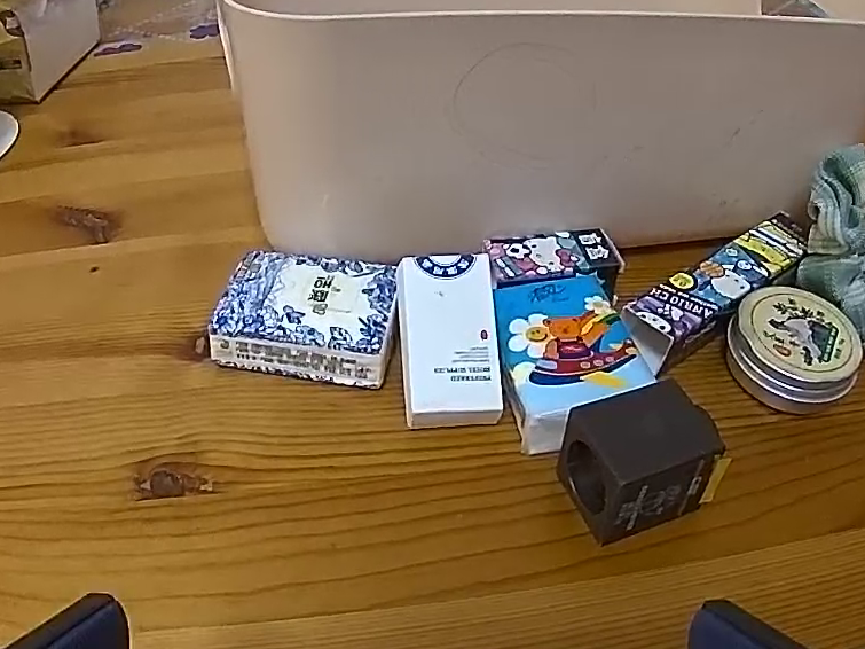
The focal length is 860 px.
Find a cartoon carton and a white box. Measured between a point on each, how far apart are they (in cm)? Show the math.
Cartoon carton: pixel (715, 289), depth ~ 31.0 cm
White box: pixel (448, 341), depth ~ 28.5 cm
Offset across the image ~ 10.5 cm
Depth offset = 31.0 - 28.5 = 2.5 cm
Distance = sqrt(offset across the image**2 + depth offset**2) = sqrt(10.5**2 + 2.5**2) = 10.8 cm
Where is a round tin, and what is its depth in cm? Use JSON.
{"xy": [797, 346], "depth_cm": 29.2}
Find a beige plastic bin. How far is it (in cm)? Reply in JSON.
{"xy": [560, 111], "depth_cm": 29.2}
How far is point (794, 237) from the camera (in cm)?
33.6
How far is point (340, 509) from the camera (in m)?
0.27
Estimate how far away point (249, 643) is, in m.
0.23
